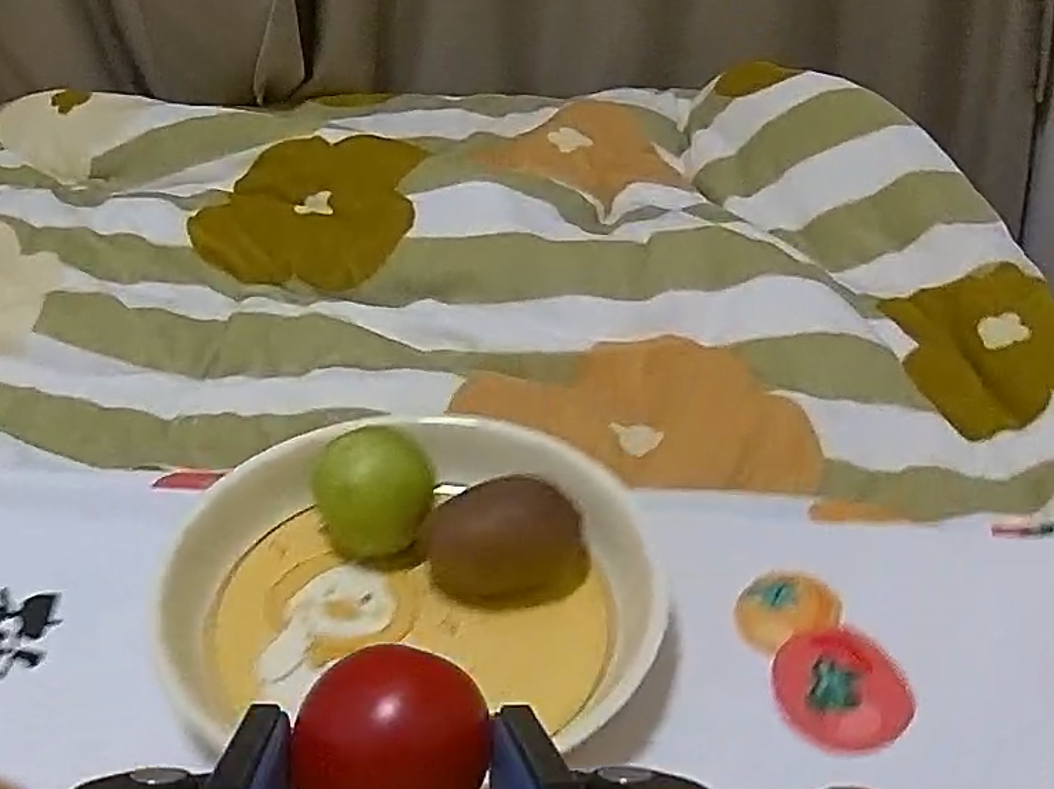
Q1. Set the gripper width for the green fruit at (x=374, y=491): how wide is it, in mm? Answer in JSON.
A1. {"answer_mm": 50}

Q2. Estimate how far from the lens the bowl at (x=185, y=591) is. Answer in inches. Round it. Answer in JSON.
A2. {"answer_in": 16}

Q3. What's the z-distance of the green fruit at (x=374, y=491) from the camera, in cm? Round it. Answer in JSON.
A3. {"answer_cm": 42}

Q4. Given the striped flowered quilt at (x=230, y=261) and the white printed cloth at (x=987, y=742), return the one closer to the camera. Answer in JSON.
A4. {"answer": "white printed cloth"}

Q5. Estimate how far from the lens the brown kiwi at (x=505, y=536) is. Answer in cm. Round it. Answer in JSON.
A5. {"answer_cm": 40}

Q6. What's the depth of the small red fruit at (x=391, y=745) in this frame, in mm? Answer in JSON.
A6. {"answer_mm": 131}

